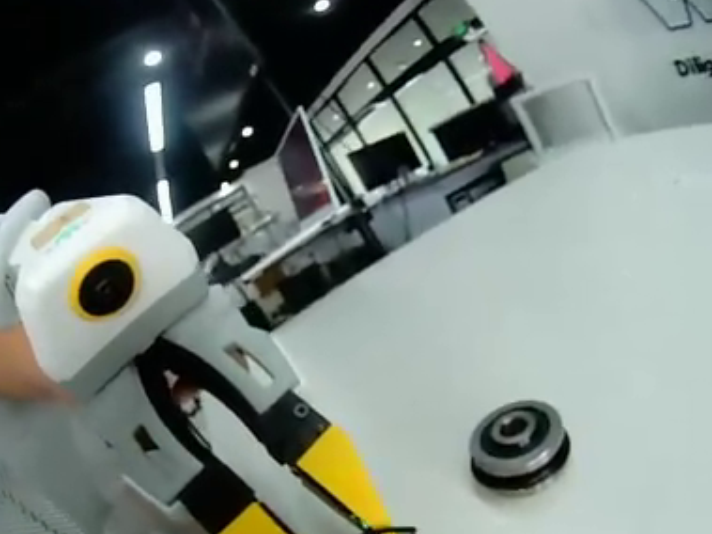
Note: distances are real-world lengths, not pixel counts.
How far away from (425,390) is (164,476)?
175 mm

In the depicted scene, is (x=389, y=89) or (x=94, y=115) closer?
(x=94, y=115)

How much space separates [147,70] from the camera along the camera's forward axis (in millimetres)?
2322

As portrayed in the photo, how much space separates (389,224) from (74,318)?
2282mm

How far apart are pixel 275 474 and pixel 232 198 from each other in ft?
15.270

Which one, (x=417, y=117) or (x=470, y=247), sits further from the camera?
(x=417, y=117)

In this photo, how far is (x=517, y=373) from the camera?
215 mm

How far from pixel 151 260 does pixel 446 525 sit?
0.515 feet

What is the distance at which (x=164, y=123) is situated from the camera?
3.044 metres

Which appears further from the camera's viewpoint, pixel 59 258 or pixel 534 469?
pixel 534 469

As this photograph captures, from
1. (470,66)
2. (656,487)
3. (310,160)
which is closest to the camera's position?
(656,487)

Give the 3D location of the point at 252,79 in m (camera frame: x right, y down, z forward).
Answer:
(-0.174, -0.345, 0.642)

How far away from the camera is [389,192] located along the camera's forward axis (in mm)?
2556

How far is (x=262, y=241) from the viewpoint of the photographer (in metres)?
4.155

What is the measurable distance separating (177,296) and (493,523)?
0.155m

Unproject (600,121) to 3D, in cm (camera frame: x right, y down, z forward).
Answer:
(104.2, -70.0, 142.0)

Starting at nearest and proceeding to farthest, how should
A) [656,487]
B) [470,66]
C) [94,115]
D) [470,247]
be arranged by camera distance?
[656,487] → [470,247] → [94,115] → [470,66]

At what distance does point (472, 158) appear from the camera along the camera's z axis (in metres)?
2.293

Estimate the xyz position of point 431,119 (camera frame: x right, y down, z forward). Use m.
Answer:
(0.728, -1.474, 3.675)

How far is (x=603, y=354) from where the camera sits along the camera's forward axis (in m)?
0.188

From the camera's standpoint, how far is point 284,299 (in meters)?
3.273

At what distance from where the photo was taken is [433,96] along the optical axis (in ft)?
11.543

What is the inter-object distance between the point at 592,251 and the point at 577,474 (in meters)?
0.258
